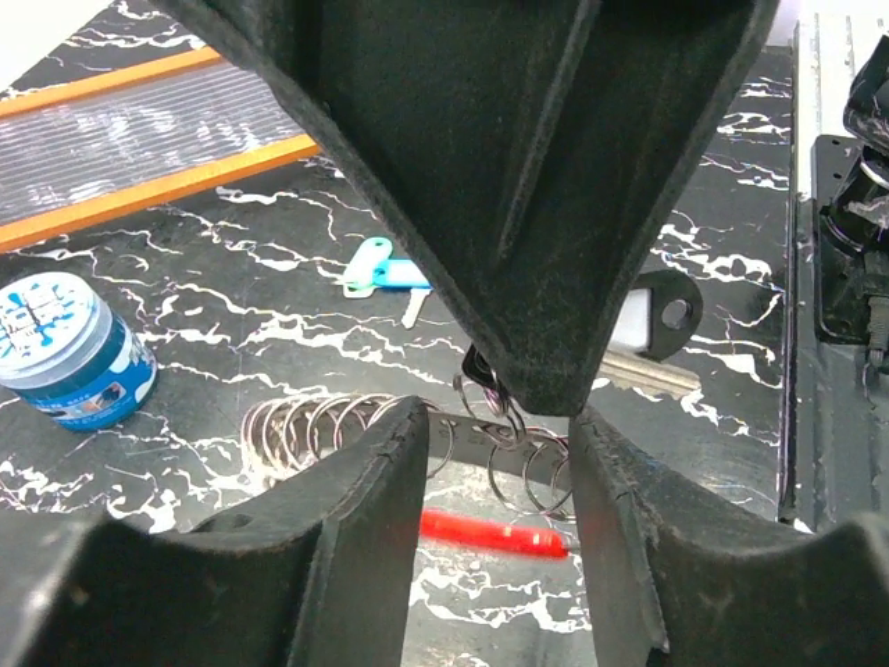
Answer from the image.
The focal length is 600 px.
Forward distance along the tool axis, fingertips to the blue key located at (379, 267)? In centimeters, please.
approximately 21.6 cm
